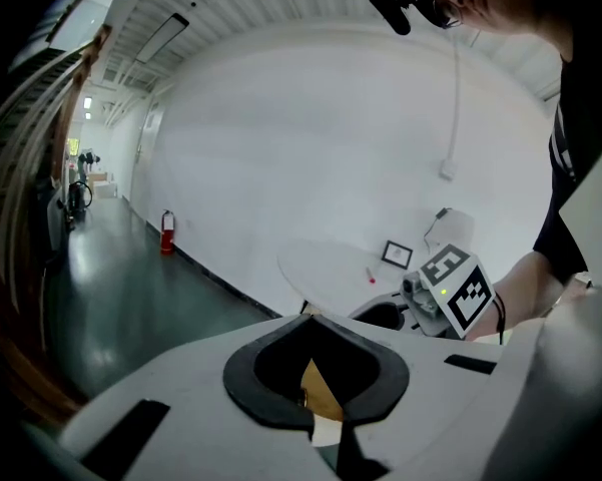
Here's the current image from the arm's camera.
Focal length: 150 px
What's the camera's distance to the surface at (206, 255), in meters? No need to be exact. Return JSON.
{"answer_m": 1.22}
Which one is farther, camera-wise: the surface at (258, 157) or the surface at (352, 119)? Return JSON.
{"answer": "surface at (258, 157)"}
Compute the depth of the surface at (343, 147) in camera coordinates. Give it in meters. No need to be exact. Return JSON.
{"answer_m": 0.74}
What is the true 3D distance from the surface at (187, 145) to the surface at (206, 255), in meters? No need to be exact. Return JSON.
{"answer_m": 1.08}
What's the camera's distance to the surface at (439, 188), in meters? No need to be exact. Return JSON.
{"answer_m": 0.60}
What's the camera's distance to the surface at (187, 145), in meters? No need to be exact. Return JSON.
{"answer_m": 1.15}
